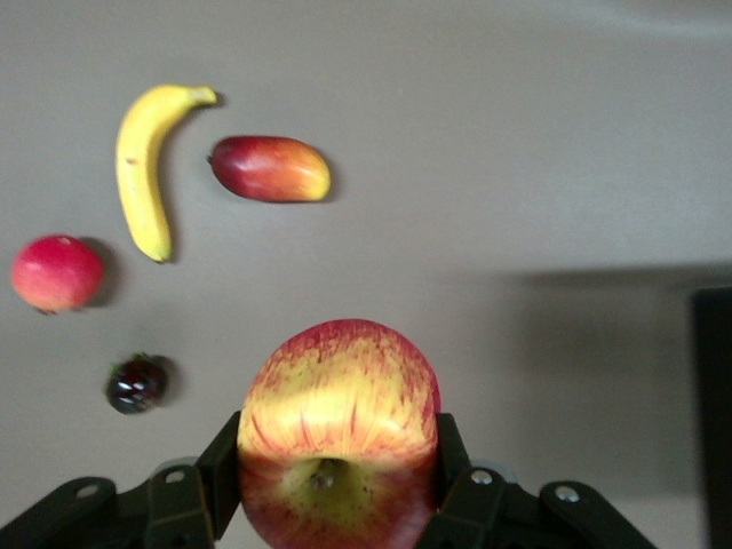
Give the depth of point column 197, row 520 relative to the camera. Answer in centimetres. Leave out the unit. 8.9
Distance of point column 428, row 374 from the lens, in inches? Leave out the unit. 6.0
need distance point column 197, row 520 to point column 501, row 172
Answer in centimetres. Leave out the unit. 45.6
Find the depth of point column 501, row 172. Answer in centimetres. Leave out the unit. 47.5
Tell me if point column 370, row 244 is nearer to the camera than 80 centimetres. yes
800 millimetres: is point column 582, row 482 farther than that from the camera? no
